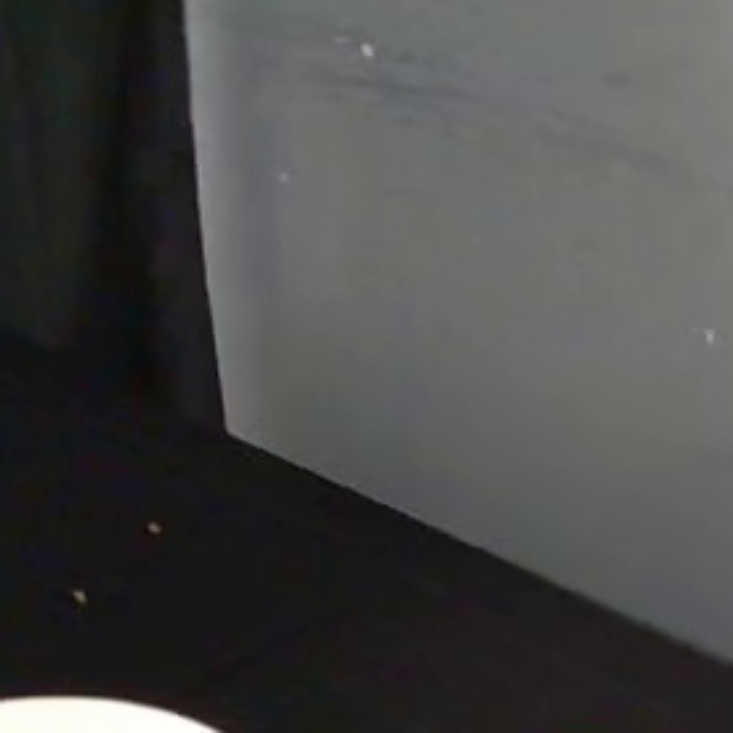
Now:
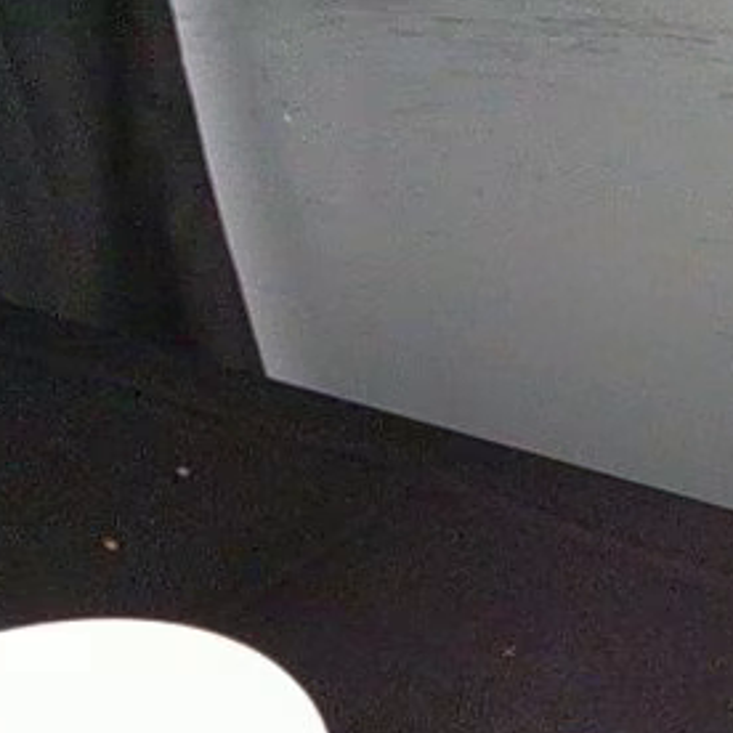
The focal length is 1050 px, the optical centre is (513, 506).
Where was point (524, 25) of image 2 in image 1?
[525, 134]
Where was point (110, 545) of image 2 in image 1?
[78, 597]
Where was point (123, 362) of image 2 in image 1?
[99, 405]
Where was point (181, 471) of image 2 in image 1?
[152, 527]
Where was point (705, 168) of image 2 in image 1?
[676, 294]
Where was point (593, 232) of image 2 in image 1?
[563, 334]
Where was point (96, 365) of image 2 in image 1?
[72, 404]
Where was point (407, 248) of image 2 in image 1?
[381, 319]
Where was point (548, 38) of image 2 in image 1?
[545, 150]
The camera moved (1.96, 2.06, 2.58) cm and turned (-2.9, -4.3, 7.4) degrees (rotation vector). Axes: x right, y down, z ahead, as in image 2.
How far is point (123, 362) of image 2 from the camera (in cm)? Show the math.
Match in image 1: (99, 405)
Lens distortion: small
Without the rotation = (99, 405) rotated by (2.9, 4.3, -7.4) degrees = (173, 403)
Disparity in x = 173 - 123 = 50 px
Pixels from centre = 173 - 513 = -340 px
Depth = (focal length * move right - pixels from centre * move ahead) / disparity = (1050 * 1.96 - (-340) * 2.58) / 50 = (2058 - (-877.2)) / 50 = 2935.2 / 50 = 58.7 cm
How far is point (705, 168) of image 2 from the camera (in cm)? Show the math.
Match in image 1: (676, 294)
Lens distortion: small
Without the rotation = (676, 294) rotated by (2.9, 4.3, -7.4) degrees = (727, 210)
Disparity in y = 210 - 168 = 42 px
Pixels from centre = 210 - 506 = -296 px
Depth = (focal length * move down - pixels from centre * move ahead) / disparity = (1050 * 2.06 - (-296) * 2.58) / 42 = (2163 - (-763.68)) / 42 = 2926.68 / 42 = 69.7 cm
